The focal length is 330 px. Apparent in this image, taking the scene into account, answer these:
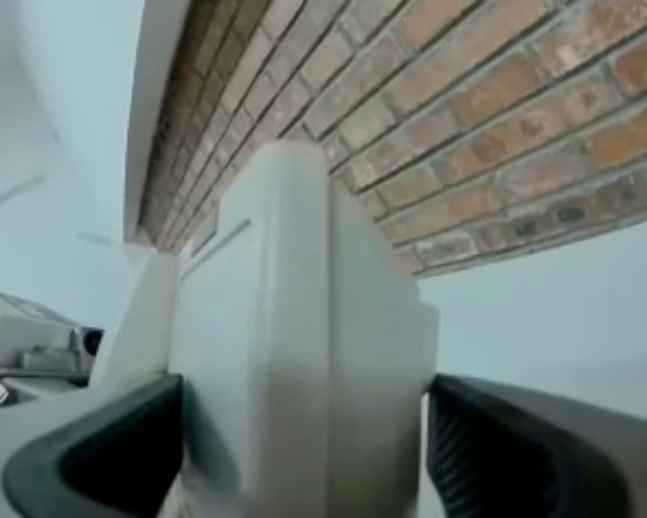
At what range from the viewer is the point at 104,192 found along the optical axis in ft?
4.768

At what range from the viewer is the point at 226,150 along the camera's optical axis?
76.1 centimetres

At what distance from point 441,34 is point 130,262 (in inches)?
81.59

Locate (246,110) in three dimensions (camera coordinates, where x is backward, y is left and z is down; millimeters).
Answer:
(-627, 158, -304)

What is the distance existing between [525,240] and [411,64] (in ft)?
0.900

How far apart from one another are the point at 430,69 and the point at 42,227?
7.626 feet

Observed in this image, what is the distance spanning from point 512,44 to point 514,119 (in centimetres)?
8.4

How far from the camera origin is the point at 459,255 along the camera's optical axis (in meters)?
0.498

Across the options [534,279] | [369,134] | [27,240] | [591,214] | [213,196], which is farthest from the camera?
[27,240]

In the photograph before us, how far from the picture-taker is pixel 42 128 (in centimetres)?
172.4

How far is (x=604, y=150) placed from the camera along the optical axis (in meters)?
0.286

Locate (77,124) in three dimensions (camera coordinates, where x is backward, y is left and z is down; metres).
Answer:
(-1.180, 1.100, -0.581)

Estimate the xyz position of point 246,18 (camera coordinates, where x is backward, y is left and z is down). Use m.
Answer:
(-0.479, 0.131, -0.418)

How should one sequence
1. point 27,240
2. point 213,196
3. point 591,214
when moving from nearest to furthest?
point 591,214, point 213,196, point 27,240

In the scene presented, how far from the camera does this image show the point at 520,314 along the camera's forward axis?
367mm

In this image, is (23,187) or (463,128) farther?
(23,187)

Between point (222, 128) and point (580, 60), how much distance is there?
691 mm

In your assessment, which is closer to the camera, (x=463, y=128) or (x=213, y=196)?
(x=463, y=128)

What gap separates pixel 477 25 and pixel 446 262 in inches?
13.58

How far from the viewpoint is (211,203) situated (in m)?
0.993

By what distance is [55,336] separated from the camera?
0.581ft

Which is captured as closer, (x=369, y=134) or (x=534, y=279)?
(x=534, y=279)

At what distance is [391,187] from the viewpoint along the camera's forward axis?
50.9cm
